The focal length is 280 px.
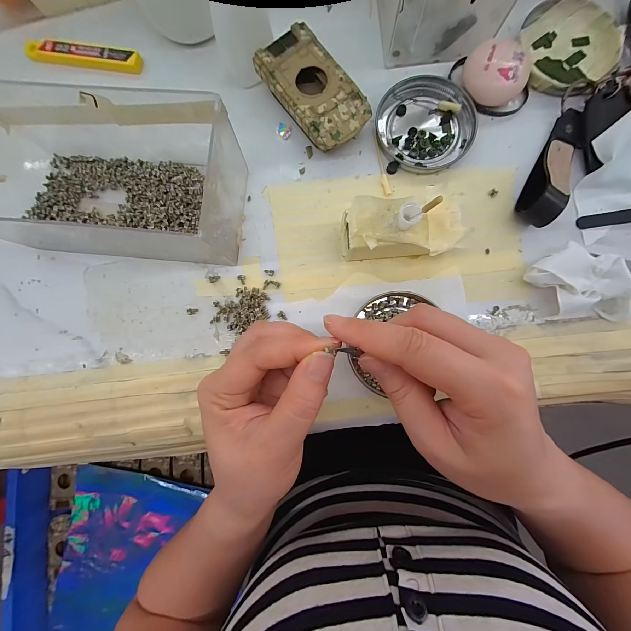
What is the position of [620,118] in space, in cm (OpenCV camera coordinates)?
(22.6, -14.6, 20.5)

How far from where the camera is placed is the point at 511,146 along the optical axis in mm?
230

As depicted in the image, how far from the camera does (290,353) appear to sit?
14.0cm

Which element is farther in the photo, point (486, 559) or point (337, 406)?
point (337, 406)

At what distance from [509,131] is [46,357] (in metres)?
0.43

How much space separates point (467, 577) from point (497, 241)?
0.23 meters

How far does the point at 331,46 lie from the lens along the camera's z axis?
23.5 cm

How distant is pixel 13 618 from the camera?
430 millimetres

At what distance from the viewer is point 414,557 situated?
0.593 ft

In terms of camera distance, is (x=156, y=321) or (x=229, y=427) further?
(x=156, y=321)

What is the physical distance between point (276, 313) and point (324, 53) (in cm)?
20.7

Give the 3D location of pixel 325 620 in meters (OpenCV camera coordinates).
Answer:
(0.006, 0.172, 0.157)

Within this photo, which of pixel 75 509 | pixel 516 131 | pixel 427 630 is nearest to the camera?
pixel 427 630

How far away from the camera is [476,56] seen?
0.703 feet

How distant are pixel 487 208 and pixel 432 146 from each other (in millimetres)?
68

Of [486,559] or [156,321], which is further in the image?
[156,321]

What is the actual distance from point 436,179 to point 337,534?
288 millimetres

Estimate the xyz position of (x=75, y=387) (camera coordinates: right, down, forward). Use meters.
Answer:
(-0.191, 0.057, 0.220)

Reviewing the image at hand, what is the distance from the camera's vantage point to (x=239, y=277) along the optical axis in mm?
223

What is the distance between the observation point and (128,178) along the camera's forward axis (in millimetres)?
229

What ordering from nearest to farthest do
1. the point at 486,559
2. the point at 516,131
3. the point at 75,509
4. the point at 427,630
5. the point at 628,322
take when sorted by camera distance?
the point at 427,630, the point at 486,559, the point at 628,322, the point at 516,131, the point at 75,509

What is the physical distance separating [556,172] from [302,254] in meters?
0.20

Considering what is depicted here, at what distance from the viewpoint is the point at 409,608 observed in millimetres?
156
